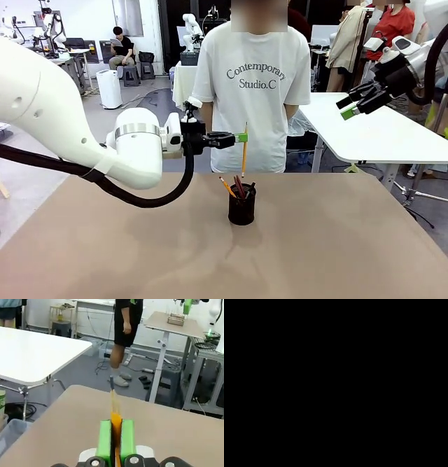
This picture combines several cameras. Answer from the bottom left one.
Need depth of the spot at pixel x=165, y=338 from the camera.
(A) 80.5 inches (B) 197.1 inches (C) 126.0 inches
A

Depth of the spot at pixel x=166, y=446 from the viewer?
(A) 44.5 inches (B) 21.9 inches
B

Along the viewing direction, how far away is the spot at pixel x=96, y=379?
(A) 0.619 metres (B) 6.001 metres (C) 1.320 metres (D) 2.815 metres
D

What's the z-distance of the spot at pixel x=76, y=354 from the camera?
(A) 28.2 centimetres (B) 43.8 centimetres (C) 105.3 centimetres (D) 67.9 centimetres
C

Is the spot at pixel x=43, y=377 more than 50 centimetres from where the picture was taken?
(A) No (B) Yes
B

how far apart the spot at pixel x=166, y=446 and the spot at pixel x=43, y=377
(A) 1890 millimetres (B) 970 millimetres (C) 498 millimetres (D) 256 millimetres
C

